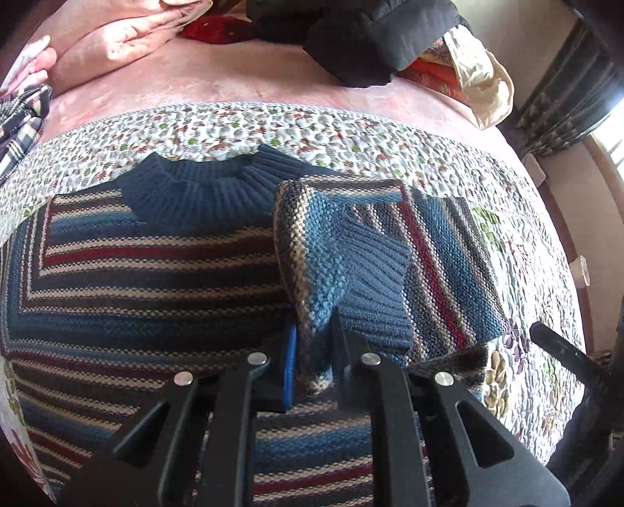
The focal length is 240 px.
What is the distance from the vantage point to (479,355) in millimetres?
175

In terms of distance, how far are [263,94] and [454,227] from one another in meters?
0.320

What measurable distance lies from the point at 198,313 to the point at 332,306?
105mm

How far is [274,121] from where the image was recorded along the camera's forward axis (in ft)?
0.885

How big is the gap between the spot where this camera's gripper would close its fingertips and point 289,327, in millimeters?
33

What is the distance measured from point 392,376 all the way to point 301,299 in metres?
0.059

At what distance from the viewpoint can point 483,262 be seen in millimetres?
204

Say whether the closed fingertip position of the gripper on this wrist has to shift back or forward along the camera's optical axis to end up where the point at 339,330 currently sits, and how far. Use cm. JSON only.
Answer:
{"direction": "back", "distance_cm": 3.2}

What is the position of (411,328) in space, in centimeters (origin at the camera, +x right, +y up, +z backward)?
(7.3, -5.4, -16.3)

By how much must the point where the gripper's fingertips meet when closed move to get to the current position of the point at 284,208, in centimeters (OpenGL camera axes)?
(-1.8, 6.6, -2.0)

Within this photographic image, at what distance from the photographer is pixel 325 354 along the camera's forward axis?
0.348 ft

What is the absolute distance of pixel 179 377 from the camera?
0.063m

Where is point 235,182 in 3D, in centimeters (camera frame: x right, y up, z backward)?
(-7.1, 6.7, -20.3)

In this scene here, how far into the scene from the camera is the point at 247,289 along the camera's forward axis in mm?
174

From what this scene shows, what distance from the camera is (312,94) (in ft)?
1.039

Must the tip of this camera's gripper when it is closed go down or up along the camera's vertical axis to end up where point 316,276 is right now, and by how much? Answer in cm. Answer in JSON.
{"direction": "up", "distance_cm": 2.5}

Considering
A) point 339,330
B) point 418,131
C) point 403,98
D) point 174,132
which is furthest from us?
point 403,98

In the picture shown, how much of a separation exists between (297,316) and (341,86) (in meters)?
0.408

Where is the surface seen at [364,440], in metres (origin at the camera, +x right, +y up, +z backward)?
(0.039, -0.143, -0.143)

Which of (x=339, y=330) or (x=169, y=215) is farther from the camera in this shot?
(x=169, y=215)

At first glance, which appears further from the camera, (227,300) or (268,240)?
(268,240)

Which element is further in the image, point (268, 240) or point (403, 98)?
point (403, 98)

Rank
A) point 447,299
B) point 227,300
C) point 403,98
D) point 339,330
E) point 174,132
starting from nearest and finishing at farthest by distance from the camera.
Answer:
point 339,330 < point 227,300 < point 447,299 < point 174,132 < point 403,98

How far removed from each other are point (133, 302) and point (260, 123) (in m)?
0.244

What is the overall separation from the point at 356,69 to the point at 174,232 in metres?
0.342

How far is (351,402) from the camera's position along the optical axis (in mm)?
70

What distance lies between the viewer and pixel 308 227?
0.463 ft
